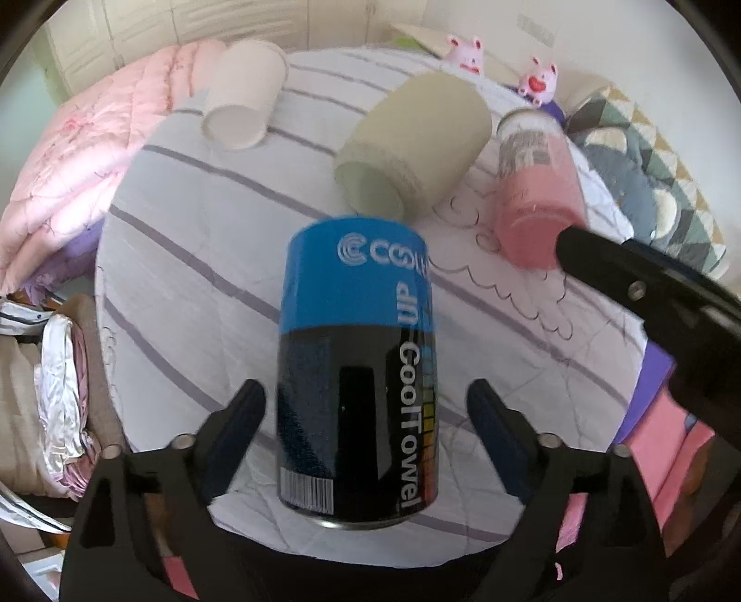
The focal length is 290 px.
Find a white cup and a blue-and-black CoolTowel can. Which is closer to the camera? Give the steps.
White cup: pixel (250, 74), depth: about 15.4 cm
Blue-and-black CoolTowel can: pixel (356, 356), depth: about 8.8 cm
Depths: 8.8 < 15.4
Closer to the camera: blue-and-black CoolTowel can
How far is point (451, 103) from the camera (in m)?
0.140
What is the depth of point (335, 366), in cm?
8.7
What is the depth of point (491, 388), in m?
0.100
